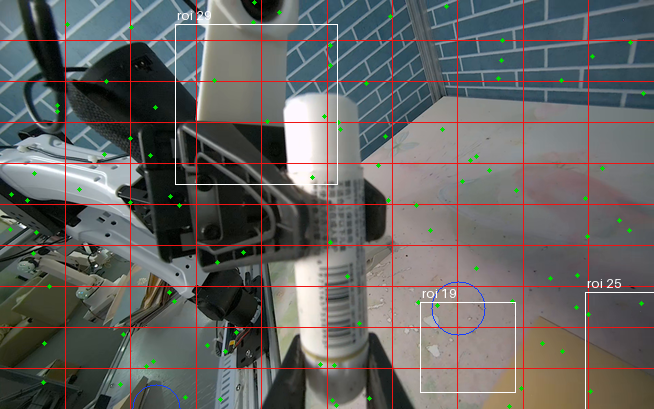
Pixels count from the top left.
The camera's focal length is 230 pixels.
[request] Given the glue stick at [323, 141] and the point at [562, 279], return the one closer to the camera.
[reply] the glue stick at [323, 141]
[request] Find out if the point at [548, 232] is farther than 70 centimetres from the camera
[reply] no
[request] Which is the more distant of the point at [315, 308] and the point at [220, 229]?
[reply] the point at [220, 229]
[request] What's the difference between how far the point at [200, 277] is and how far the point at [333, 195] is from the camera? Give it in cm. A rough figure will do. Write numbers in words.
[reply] thirty-four centimetres
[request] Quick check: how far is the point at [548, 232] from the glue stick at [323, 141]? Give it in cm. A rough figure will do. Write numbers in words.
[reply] forty centimetres
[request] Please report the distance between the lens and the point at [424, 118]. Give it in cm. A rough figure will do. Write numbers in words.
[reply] sixty-nine centimetres
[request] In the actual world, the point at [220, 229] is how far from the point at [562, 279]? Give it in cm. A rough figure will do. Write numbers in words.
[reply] thirty-eight centimetres
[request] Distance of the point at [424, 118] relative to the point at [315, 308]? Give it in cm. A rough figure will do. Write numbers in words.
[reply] seventy-five centimetres
